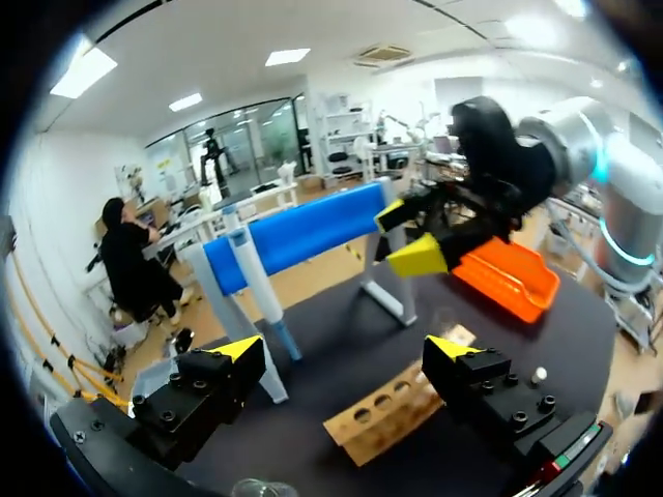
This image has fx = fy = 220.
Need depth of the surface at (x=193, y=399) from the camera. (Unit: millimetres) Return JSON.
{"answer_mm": 46}
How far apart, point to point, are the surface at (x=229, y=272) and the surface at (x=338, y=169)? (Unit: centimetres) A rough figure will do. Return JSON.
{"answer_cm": 315}
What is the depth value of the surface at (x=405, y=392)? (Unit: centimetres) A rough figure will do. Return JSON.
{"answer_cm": 23}
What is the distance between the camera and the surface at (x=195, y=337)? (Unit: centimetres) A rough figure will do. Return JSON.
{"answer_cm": 141}
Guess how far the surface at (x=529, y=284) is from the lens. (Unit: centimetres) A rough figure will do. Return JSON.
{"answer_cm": 40}
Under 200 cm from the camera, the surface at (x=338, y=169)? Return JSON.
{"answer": false}
